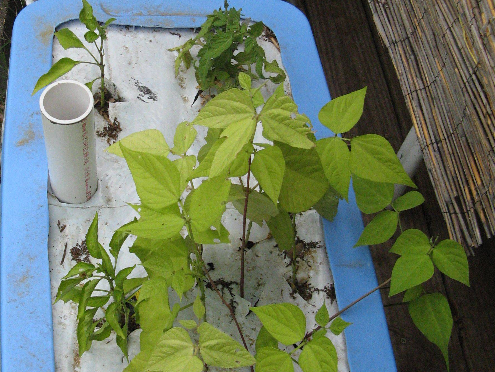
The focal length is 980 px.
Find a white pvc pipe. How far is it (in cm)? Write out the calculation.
Pixel: (70, 140)
Opposite edges: (64, 80), (76, 204)
Size in the image = √((76 - 64)² + (204 - 80)²) = 125 px
Physical size ≈ 14.0 cm
Distance = focal length · physical size / size in the image = 980 · 14.0 / 125 = 109.8 cm
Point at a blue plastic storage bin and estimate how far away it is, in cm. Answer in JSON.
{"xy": [32, 318], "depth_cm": 107.6}
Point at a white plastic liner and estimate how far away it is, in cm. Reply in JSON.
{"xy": [266, 273], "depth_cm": 114.3}
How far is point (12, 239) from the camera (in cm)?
112.0
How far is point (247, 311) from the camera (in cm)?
111.1
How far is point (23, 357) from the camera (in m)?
1.052
